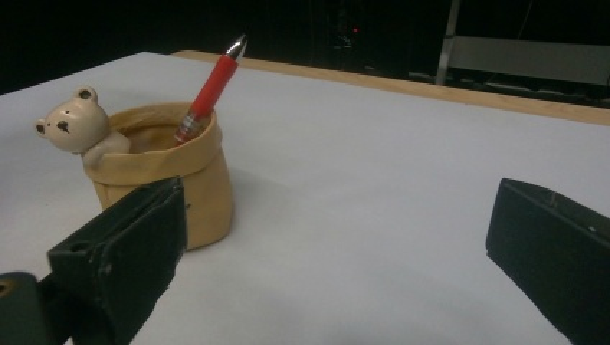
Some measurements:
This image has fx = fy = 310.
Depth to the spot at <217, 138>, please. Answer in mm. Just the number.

184

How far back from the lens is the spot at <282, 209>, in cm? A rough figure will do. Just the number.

23

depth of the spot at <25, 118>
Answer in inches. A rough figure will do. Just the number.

15

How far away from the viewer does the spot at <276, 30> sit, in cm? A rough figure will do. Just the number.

138

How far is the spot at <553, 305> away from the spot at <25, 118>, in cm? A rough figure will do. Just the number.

53

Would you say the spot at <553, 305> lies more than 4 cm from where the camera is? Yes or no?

Yes.

